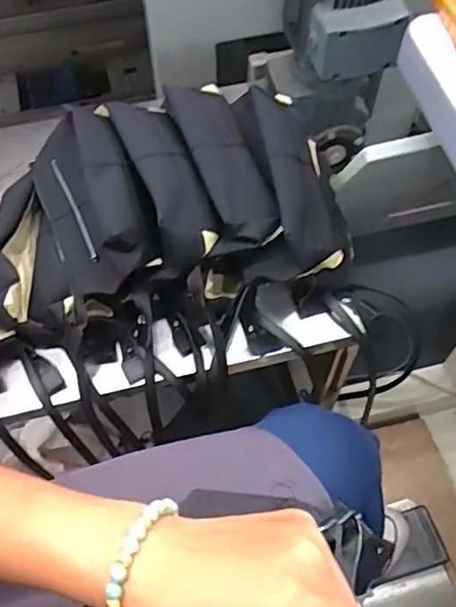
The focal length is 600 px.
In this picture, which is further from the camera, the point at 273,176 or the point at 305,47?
the point at 305,47

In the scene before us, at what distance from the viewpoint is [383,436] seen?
3.384 feet

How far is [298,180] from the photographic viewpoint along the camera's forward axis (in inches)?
26.38

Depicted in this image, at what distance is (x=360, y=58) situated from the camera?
0.828 metres

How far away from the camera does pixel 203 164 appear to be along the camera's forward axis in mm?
667

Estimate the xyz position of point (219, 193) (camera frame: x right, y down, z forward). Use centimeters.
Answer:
(-0.9, -12.0, 65.8)

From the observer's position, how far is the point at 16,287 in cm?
64.8

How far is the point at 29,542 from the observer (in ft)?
0.877

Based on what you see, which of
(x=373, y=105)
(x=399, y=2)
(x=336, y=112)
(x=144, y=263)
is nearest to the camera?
(x=144, y=263)

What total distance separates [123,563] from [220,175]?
48.5cm

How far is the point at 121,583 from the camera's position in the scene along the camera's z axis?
0.252 meters

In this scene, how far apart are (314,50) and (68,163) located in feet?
1.261

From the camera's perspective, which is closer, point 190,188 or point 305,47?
point 190,188

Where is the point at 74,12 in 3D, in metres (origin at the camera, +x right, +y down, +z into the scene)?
(-0.350, -0.660, 1.370)

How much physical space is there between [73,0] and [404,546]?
1.315 meters

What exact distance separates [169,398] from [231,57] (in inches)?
22.67

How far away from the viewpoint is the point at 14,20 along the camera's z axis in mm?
1383

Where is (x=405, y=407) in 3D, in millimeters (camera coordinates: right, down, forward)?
(308, 182, 1039)

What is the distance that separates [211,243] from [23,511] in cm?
42.4

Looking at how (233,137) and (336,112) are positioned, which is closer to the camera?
(233,137)

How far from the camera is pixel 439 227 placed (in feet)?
4.429

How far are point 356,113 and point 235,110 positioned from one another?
34.9cm

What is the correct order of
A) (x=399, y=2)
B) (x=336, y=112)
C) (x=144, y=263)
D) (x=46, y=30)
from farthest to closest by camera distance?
1. (x=46, y=30)
2. (x=336, y=112)
3. (x=399, y=2)
4. (x=144, y=263)
